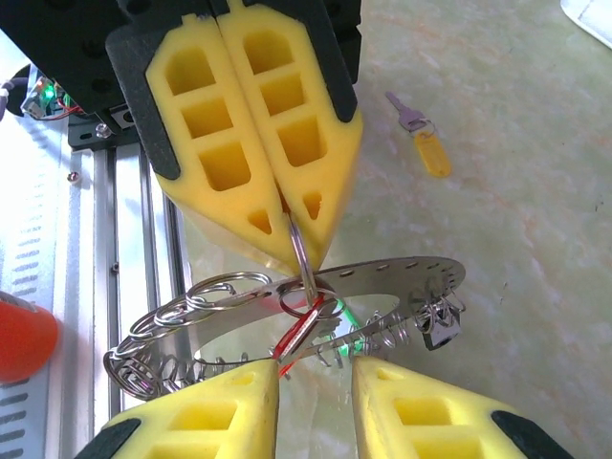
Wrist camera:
For a person standing where the camera is and facing the same way, which hand, left or right, is farther from the yellow-tagged key at (427, 143)?

left

If one sentence says the yellow-tagged key at (427, 143) is not left of centre and another says the yellow-tagged key at (427, 143) is not right of centre, which sentence is wrong, the first or the second?

the second

Which way should the wrist camera pan, left or right, to bring the silver key at (411, 119) to the middle of the image?

right

